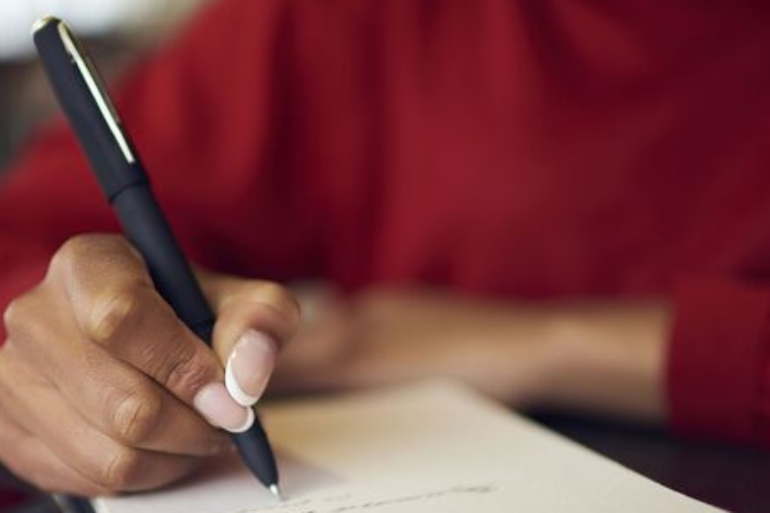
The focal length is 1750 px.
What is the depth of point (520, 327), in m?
0.605
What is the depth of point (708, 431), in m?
0.562
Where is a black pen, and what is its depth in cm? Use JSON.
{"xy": [137, 202], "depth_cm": 45.6}
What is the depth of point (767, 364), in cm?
53.9
